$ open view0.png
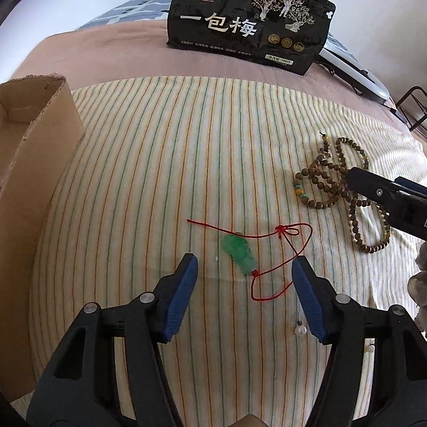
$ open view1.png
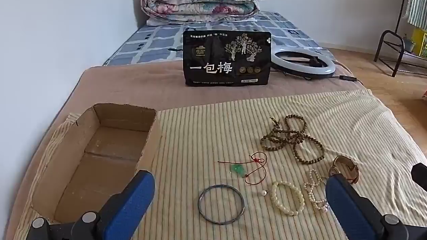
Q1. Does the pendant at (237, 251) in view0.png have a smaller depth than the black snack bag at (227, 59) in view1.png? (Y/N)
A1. Y

